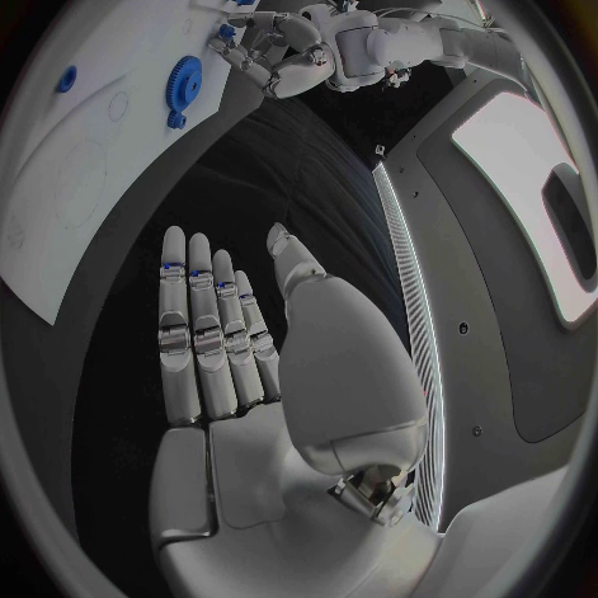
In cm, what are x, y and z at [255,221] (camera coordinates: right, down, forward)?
(-19.3, -28.0, 71.9)

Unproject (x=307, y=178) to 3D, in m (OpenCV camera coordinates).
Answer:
(0.067, -0.705, 1.121)

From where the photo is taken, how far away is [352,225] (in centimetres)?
134.2

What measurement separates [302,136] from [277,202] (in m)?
0.931

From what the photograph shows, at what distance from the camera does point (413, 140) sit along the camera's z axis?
1.812 meters

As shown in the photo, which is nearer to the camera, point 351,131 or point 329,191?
point 329,191

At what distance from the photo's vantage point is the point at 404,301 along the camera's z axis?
5.520 ft

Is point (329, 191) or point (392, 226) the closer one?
point (329, 191)

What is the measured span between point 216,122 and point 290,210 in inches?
25.19

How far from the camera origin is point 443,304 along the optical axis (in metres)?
1.246

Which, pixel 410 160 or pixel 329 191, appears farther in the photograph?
pixel 410 160

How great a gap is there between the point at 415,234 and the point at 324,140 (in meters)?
1.375

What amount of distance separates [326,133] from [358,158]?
0.911 metres

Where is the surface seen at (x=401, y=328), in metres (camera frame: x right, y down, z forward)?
(0.999, 0.226, 1.466)

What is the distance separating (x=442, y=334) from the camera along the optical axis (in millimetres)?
1203

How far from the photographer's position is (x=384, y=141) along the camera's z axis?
7.134ft

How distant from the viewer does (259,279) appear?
0.663 metres

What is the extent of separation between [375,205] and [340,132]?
1.145 m

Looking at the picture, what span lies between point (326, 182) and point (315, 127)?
87.0cm

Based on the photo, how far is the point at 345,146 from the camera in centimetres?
212.0

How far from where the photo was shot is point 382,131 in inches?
80.59
